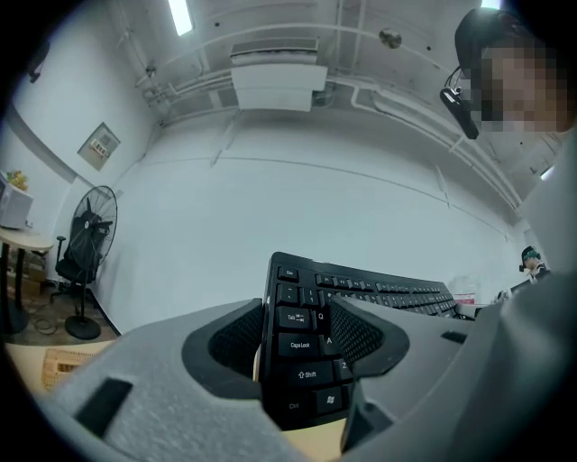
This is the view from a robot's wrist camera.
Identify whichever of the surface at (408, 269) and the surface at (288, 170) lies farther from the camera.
The surface at (288, 170).
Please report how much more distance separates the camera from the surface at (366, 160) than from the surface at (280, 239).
9.2 inches.
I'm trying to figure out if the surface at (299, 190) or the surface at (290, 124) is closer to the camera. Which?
The surface at (299, 190).
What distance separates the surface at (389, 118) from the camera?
55.5 inches.
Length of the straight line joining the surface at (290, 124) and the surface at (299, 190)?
35.2 inches.
